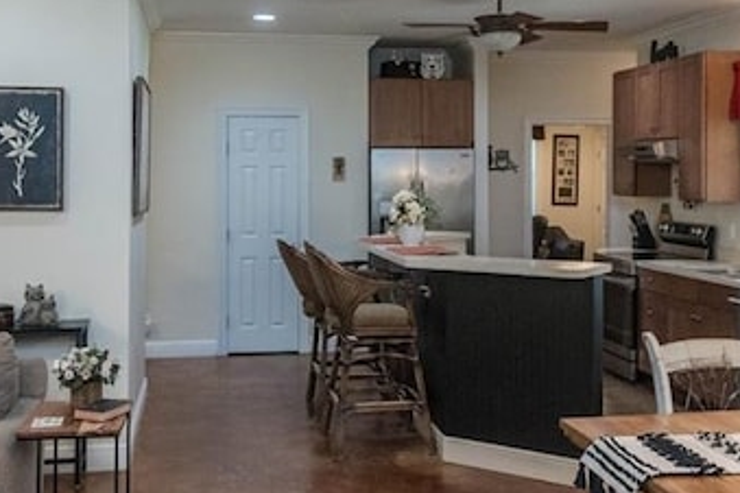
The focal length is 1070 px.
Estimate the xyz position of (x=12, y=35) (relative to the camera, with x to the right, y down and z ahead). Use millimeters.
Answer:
(-1812, -1073, 5707)

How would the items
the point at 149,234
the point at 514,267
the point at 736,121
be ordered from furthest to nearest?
the point at 149,234
the point at 736,121
the point at 514,267

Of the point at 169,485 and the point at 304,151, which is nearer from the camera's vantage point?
the point at 169,485

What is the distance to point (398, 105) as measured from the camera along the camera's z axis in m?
9.35

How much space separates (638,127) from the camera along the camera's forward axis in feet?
26.8

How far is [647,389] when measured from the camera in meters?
7.49

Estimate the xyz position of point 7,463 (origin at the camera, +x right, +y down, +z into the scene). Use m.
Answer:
(-1.22, 0.74, 3.76)

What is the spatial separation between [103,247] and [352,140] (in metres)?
3.93

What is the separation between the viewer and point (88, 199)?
5.79m

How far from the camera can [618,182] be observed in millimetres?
8728

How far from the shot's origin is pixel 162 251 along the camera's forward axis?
9.27 meters

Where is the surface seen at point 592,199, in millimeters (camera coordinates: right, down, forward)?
(2333, -494, 11072)

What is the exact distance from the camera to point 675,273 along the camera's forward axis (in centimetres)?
705

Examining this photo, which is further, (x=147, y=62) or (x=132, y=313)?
(x=147, y=62)

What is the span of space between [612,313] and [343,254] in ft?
8.14

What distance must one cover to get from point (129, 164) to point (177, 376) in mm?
2919

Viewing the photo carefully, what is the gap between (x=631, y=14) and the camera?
7.67 meters

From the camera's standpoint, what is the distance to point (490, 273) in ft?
17.4

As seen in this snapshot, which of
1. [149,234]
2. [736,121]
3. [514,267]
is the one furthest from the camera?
[149,234]

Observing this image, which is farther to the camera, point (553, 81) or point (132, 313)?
point (553, 81)

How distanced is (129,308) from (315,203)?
3.65m

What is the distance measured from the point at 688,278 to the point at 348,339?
7.96ft

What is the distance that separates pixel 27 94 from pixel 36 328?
3.93 ft
